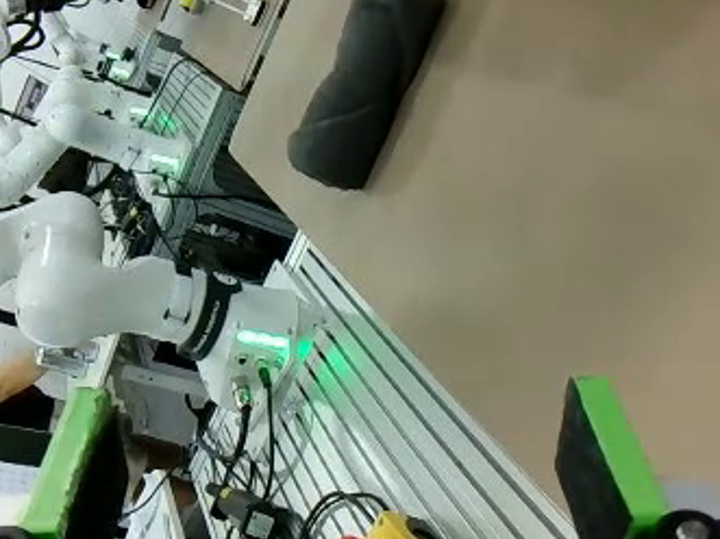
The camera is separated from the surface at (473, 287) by 571 mm.
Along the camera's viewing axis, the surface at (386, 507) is 826 mm out.
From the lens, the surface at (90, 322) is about 976 mm away.
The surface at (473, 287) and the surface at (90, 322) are 593 mm apart.
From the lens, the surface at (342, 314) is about 1048 mm away.
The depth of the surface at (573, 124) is 525 mm.
